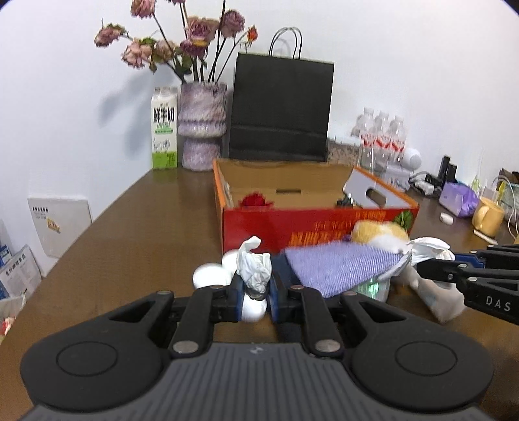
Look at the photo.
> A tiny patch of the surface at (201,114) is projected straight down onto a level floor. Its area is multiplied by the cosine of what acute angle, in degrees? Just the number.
86
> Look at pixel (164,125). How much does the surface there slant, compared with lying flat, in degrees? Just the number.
89
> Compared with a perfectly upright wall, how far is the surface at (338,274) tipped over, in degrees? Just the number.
73
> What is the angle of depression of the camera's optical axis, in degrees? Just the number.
26
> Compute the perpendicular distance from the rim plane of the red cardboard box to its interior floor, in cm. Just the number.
7.0
